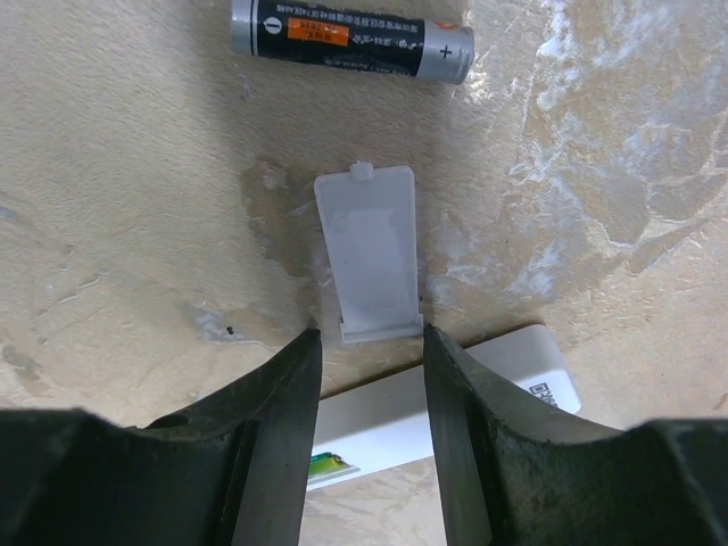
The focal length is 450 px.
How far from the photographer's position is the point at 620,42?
88 mm

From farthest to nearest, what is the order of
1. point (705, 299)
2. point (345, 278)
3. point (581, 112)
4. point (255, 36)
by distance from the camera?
point (705, 299), point (345, 278), point (581, 112), point (255, 36)

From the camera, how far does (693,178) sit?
0.113 meters

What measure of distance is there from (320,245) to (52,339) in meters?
0.095

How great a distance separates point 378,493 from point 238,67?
0.243 metres

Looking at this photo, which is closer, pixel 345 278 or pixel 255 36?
pixel 255 36

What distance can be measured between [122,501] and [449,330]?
0.123 m

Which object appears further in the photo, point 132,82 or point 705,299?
point 705,299

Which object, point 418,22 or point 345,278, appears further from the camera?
point 345,278

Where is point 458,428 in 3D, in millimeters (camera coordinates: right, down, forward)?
(16, 27, 82)

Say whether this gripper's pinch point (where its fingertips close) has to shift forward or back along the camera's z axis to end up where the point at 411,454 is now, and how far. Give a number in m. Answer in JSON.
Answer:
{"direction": "forward", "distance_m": 0.023}

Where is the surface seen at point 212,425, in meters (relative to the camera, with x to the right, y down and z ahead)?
(-0.024, 0.022, 0.067)

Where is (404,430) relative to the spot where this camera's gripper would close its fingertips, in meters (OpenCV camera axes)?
(0.012, 0.035, 0.008)

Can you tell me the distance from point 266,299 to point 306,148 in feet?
0.172

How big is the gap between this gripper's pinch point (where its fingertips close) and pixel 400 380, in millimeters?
25

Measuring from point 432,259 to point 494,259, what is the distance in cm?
1.8

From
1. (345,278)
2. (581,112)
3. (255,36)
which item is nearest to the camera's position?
(255,36)

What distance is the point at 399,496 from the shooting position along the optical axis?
10.58 inches

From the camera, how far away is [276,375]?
0.318ft

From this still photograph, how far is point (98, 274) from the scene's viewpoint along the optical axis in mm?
123

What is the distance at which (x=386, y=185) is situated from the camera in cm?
10.7

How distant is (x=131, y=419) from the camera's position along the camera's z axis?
0.181 meters

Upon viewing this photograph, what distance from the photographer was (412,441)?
0.165 meters

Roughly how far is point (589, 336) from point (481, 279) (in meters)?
0.056

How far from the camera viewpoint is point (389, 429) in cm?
15.6

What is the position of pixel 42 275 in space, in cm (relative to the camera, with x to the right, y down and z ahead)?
(-9.1, -0.1, 12.1)

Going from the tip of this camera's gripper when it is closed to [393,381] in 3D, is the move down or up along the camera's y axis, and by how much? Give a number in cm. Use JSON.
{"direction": "down", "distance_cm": 1.9}
